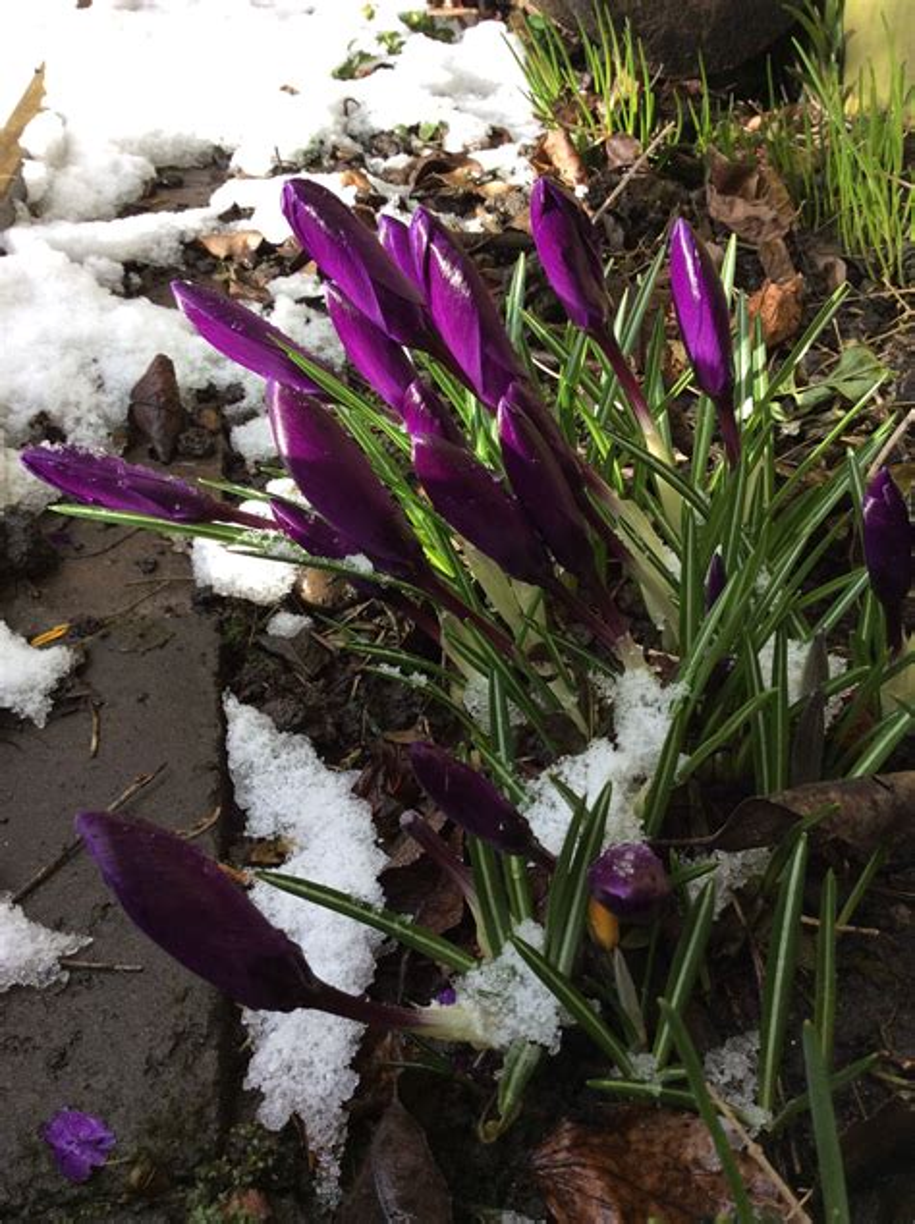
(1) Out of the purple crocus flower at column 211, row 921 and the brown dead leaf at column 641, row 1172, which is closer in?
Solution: purple crocus flower
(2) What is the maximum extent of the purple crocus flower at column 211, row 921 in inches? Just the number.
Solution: 2.3
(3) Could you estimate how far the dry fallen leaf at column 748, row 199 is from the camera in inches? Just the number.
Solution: 21.1
